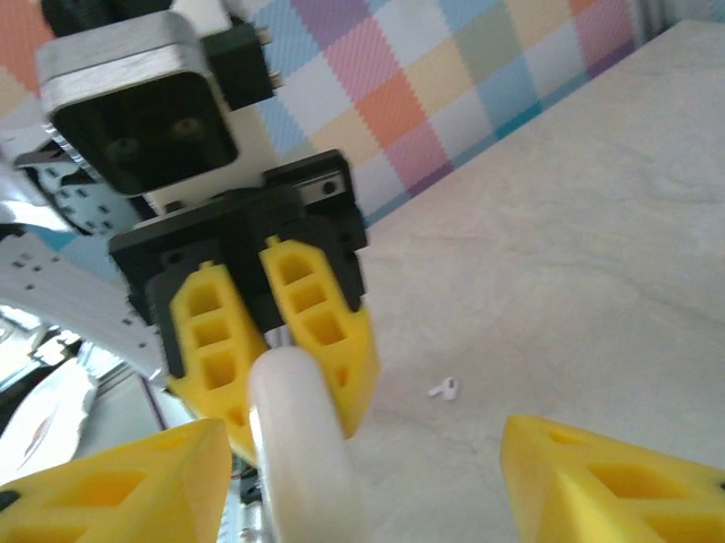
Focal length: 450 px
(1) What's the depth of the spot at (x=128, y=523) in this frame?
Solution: Approximately 0.057 m.
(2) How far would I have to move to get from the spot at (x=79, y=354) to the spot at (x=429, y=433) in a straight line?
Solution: Close to 0.961 m.
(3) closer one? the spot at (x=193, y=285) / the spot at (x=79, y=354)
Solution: The spot at (x=193, y=285) is closer to the camera.
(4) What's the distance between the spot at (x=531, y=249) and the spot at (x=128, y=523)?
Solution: roughly 0.505 m
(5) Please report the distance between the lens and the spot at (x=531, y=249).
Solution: The camera is 0.504 m from the spot at (x=531, y=249).
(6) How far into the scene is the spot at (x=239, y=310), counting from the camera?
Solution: 0.142 m, roughly.
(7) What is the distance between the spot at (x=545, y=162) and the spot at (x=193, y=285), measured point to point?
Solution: 0.568 m or so.
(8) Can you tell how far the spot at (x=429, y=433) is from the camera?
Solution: 0.419 m, roughly.
